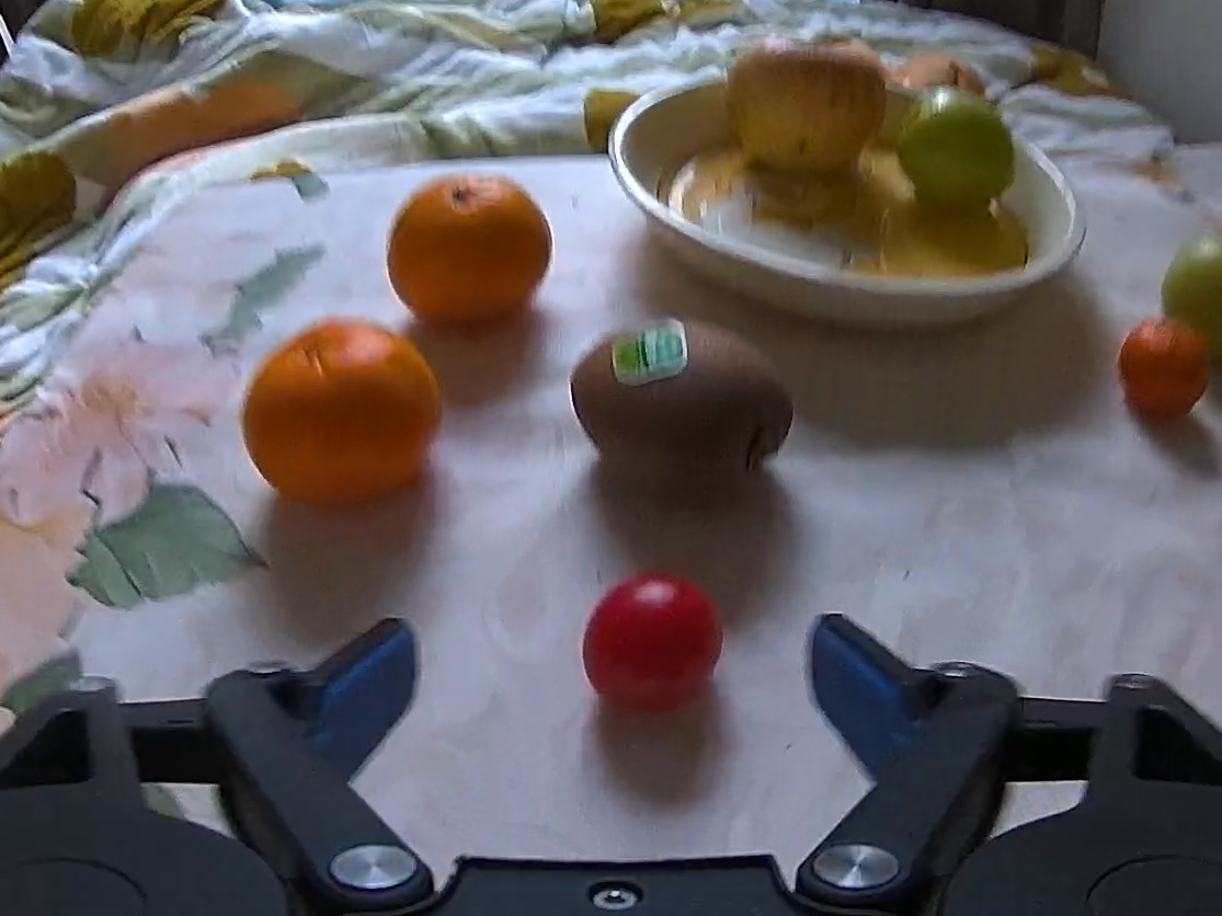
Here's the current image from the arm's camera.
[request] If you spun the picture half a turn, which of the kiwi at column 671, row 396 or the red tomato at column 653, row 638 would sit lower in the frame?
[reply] the kiwi
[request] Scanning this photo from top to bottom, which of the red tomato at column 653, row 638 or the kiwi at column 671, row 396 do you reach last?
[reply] the red tomato
